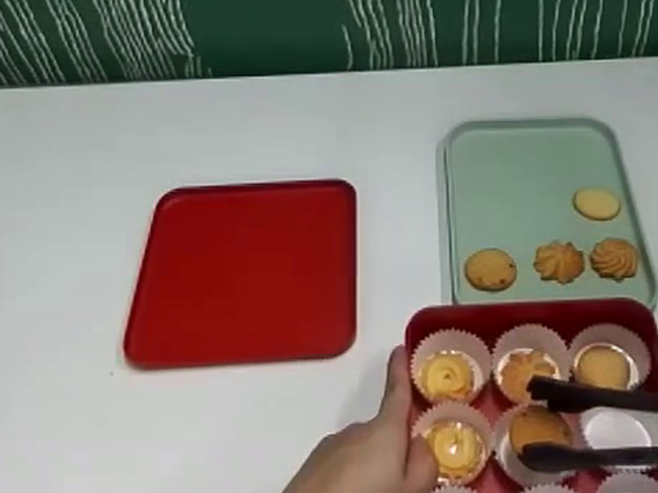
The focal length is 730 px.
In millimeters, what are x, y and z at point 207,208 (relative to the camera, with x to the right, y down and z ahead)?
(-109, -36, 687)

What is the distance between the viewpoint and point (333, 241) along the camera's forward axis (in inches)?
25.78

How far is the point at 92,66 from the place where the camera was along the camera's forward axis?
868 mm

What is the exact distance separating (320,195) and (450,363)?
212mm

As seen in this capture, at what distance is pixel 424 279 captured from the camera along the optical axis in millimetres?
620

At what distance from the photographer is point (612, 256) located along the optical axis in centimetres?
59.7

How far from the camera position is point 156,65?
0.856m

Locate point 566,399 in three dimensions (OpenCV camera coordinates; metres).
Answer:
(0.164, 0.106, 0.491)

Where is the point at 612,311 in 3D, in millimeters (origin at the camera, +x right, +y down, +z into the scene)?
(211, 49, 524)

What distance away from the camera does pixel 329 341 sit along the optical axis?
0.598 m

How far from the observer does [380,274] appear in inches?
24.79

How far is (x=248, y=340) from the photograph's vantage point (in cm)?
60.4

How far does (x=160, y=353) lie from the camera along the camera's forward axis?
60.5 centimetres

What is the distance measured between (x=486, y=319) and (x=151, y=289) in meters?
0.284
